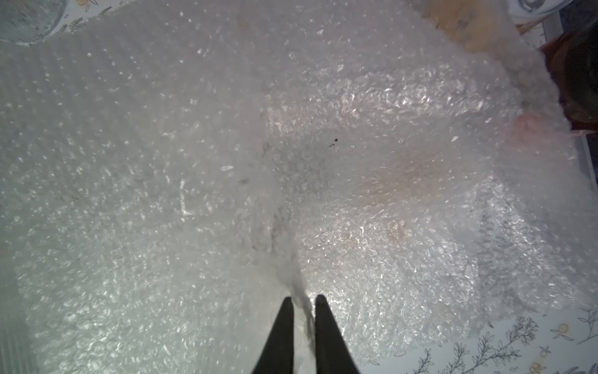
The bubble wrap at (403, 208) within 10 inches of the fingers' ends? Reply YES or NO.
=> YES
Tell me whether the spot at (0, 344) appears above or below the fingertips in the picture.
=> below
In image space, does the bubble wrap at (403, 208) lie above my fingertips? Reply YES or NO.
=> YES
